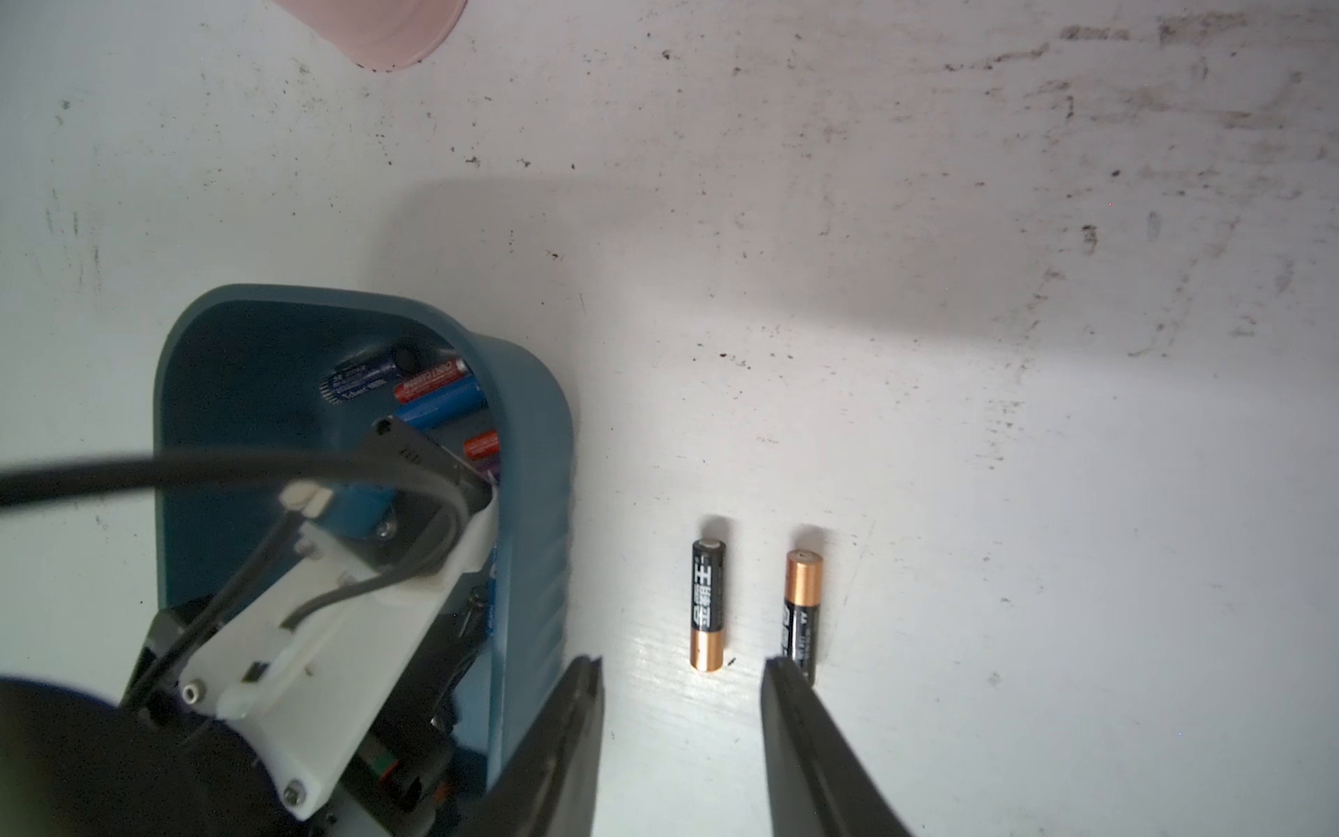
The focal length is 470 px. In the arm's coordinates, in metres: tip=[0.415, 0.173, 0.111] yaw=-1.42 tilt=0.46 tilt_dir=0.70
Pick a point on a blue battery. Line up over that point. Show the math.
Blue battery: pixel (457, 399)
Spot straight below the gripper: (735, 529)
Offset right in the image ≈ -0.123 m
Offset up in the image ≈ 0.049 m
Image right, in the arm's axes = (cos(yaw), sin(yaw)) = (cos(-1.42), sin(-1.42)) = (0.150, -0.989)
Image up, in the arm's axes = (-sin(yaw), cos(yaw)) = (0.989, 0.150)
Move = offset right × image right + offset up × image up = -0.123 × (0.150, -0.989) + 0.049 × (0.989, 0.150) = (0.030, 0.129) m
Goal = tip + move = (0.415, 0.173) + (0.030, 0.129) = (0.445, 0.302) m
Distance to move = √(0.030² + 0.129²) = 0.132 m
Lined up to begin with (within 0.02 m)? 0.132 ≥ 0.02, so no
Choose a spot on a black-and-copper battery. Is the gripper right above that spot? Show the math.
Black-and-copper battery: pixel (708, 550)
Spot straight below the gripper: (735, 529)
Offset right in the image ≈ -0.009 m
Offset up in the image ≈ -0.006 m
Image right, in the arm's axes = (cos(yaw), sin(yaw)) = (cos(-1.42), sin(-1.42)) = (0.150, -0.989)
Image up, in the arm's axes = (-sin(yaw), cos(yaw)) = (0.989, 0.150)
Move = offset right × image right + offset up × image up = -0.009 × (0.150, -0.989) + (-0.006) × (0.989, 0.150) = (-0.007, 0.008) m
Goal = tip + move = (0.415, 0.173) + (-0.007, 0.008) = (0.408, 0.181) m
Distance to move = √((-0.007)² + 0.008²) = 0.011 m
Lined up (within 0.02 m)? 0.011 < 0.02, so yes
